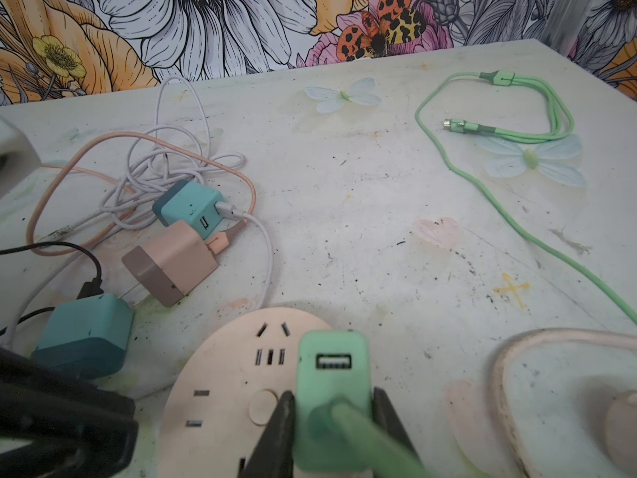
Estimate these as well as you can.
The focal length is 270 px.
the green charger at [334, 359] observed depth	9 cm
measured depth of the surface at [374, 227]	23 cm
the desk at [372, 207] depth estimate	24 cm
